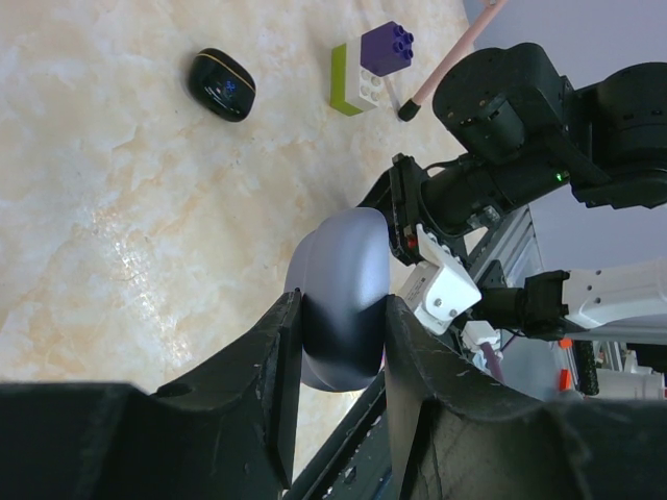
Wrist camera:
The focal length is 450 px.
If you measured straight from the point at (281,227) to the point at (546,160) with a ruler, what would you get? That's roughly 21.7 cm.
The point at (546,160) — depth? It's roughly 29.8 cm from the lens.
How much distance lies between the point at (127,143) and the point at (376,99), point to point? About 24.7 cm.
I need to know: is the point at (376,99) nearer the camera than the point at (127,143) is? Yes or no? No
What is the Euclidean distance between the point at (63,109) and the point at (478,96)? Around 25.3 cm.
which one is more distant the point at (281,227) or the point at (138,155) The farther one is the point at (281,227).
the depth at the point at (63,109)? Roughly 27.2 cm.
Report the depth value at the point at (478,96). Roughly 27.4 cm.
